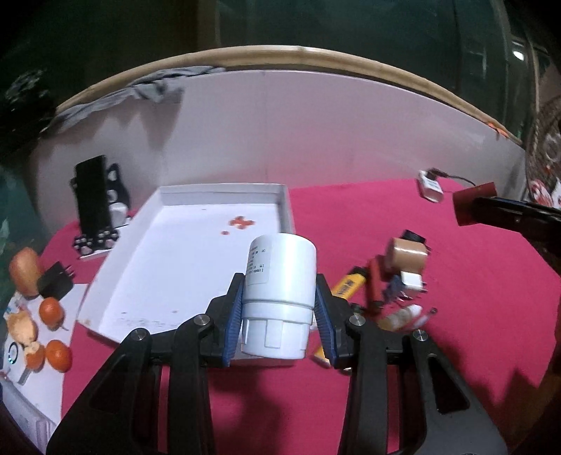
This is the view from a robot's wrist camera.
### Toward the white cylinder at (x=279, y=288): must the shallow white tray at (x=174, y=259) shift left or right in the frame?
right

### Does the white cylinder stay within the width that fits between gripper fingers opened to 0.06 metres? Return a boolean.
True

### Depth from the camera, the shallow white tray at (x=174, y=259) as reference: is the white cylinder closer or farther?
closer

